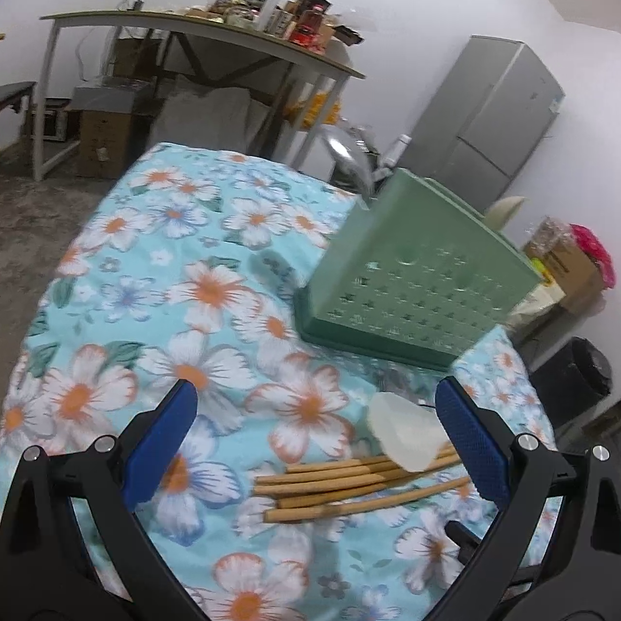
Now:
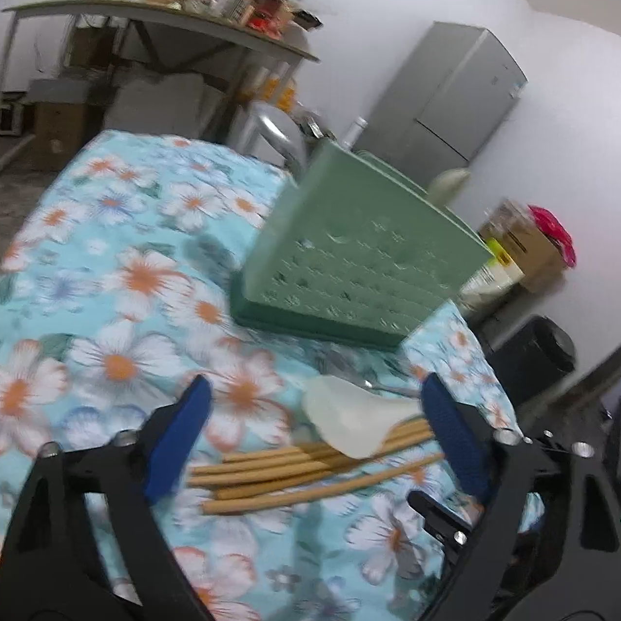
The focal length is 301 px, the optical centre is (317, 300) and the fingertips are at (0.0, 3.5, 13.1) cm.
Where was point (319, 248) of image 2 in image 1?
[386, 270]
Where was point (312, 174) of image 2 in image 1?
[384, 199]
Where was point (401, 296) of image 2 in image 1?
[457, 317]
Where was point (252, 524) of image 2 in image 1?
[309, 532]
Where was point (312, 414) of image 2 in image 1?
[374, 429]
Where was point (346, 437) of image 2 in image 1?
[402, 452]
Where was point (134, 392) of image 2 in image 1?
[204, 403]
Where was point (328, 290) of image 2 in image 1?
[391, 310]
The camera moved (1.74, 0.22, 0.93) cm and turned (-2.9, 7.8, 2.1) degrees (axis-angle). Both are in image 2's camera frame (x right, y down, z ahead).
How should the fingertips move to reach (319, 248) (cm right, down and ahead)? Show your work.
Same point in image 1: (386, 270)
Lens distortion: too large to triangulate
Depth ~ 19.0 cm
Right of the camera = (x - centre x) * depth / focal length = (319 - 317) * 19.0 / 301 = 0.1 cm
Down from the camera = (y - centre y) * depth / focal length = (248 - 300) * 19.0 / 301 = -3.3 cm
From the fingertips = (right, down, depth) - fingertips = (0.1, -3.3, 19.0) - (0.0, 3.5, 13.1) = (0.1, -6.8, 5.9) cm
Between the fingers? no
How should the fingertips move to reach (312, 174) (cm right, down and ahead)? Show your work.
Same point in image 1: (384, 199)
Lens distortion: too large to triangulate
Depth ~ 16.0 cm
Right of the camera ~ -0.3 cm
Down from the camera ~ -7.1 cm
From the fingertips = (right, down, depth) - fingertips = (-0.3, -7.1, 16.0) - (0.0, 3.5, 13.1) = (-0.3, -10.6, 2.9) cm
Between the fingers? no
